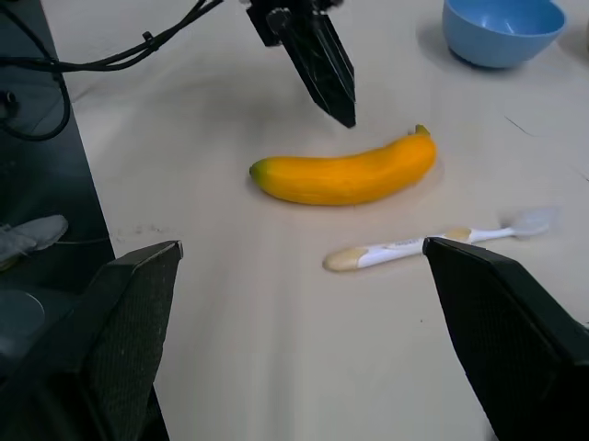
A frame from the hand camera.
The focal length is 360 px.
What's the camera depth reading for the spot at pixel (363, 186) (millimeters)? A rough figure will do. ~278 mm
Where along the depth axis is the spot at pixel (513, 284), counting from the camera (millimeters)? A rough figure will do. ~68 mm
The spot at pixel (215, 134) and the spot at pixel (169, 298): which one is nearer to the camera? The spot at pixel (169, 298)
